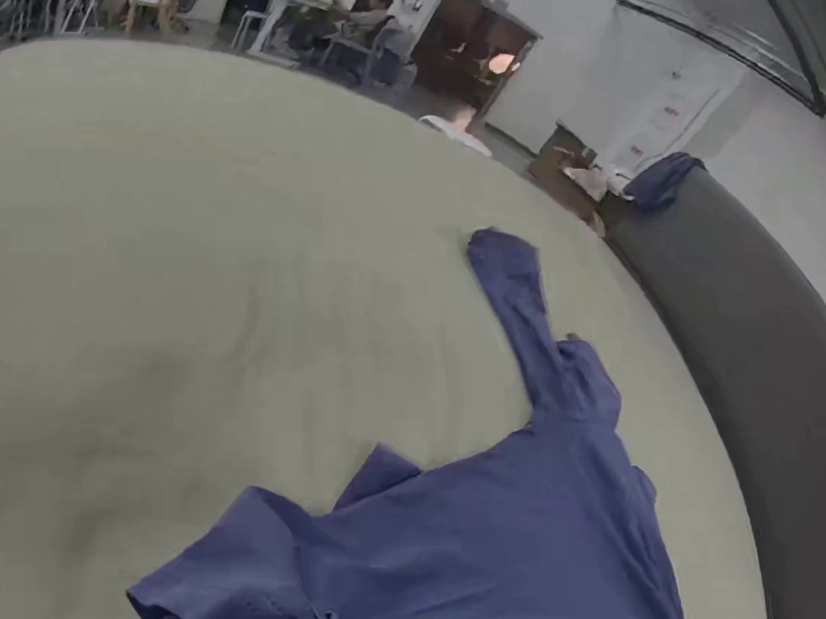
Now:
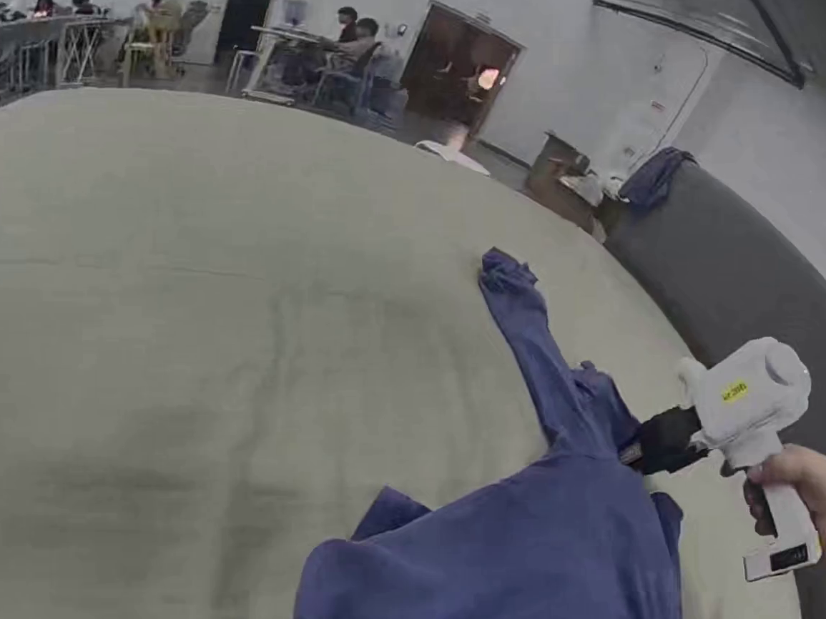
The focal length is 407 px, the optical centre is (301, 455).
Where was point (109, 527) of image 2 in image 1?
[86, 484]
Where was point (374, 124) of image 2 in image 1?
[380, 96]
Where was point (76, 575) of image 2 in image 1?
[51, 534]
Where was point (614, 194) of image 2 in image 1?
[618, 190]
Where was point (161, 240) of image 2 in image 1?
[153, 196]
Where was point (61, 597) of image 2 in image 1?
[36, 556]
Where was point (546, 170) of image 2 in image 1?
[551, 159]
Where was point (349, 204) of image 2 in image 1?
[347, 172]
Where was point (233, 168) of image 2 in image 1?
[231, 129]
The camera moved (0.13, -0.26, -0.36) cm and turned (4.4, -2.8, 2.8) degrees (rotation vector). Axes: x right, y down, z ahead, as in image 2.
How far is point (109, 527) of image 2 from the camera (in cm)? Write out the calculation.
In image 1: (86, 484)
Lens distortion: too large to triangulate
Depth by eye: about 20.5 cm
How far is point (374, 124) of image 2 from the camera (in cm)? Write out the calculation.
In image 1: (380, 96)
Lens distortion: too large to triangulate
Depth by eye: about 347.1 cm
